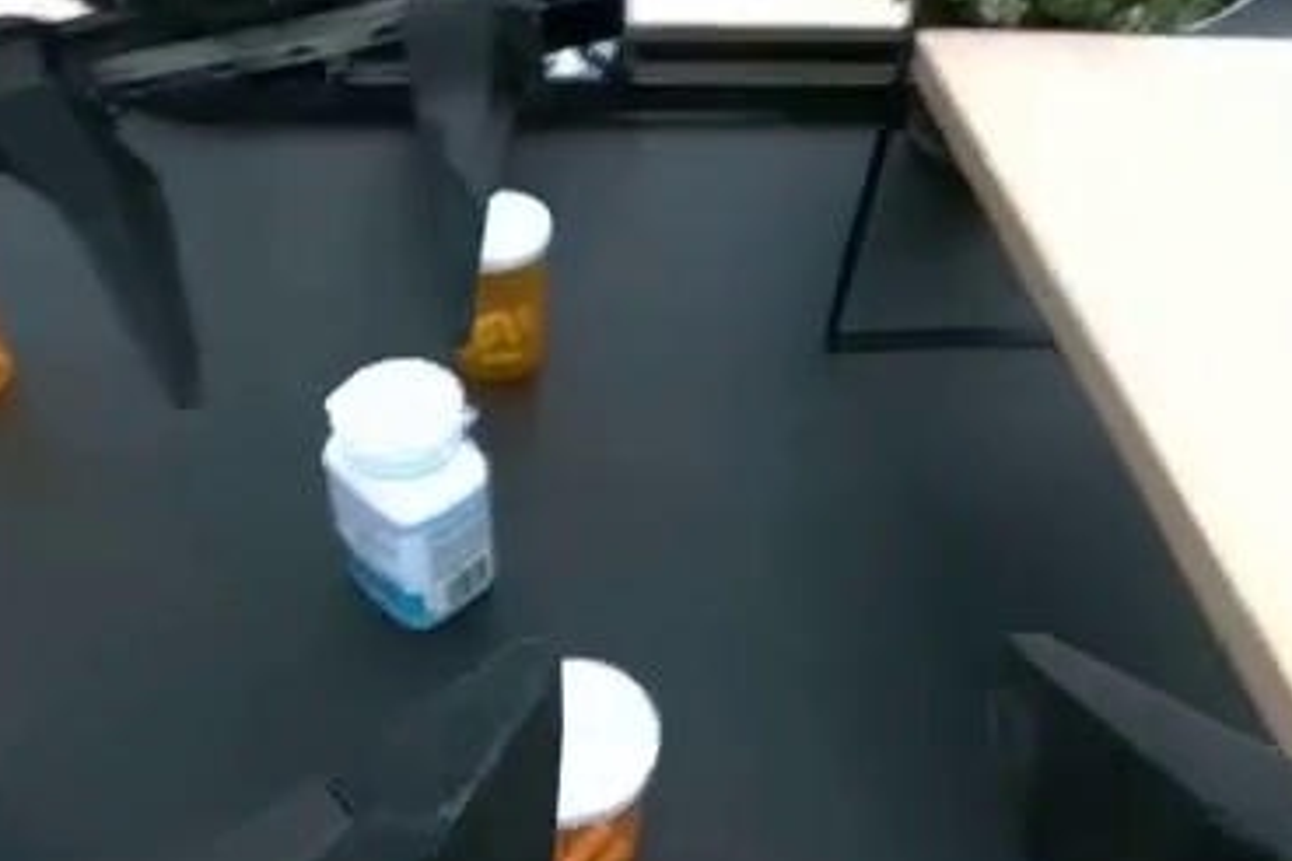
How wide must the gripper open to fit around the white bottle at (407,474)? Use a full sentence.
To grasp the white bottle at (407,474), the gripper must open about 5.4 cm.
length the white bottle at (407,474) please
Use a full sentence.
From one end to the other, the white bottle at (407,474) is roughly 9.0 cm.
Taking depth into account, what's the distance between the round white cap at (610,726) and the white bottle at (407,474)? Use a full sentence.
The distance of the round white cap at (610,726) from the white bottle at (407,474) is about 10.8 cm.
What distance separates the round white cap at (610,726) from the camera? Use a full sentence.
The photo places the round white cap at (610,726) at a depth of 29.5 cm.
